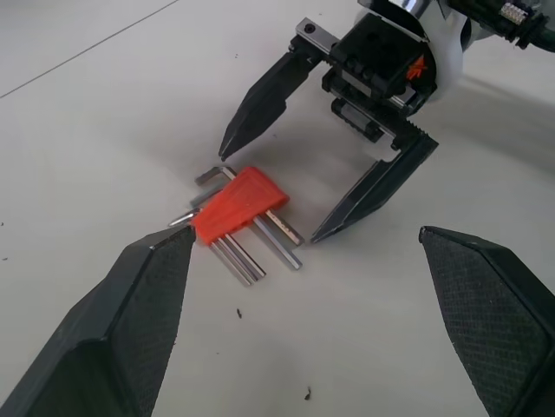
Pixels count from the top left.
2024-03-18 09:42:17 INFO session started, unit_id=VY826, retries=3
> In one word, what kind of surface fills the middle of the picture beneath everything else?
Table
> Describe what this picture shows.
A robot gripper with two black fingers reaches toward a set of hex keys in an orange-red holder on a pale surface, with the dark jaws of another gripper at the photo's lower edges.
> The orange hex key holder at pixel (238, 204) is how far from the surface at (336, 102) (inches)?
3.3 in
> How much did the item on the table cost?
The photo doesn't show what it cost, so I can't tell.
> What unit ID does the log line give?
The log line gives the unit ID as VY826.
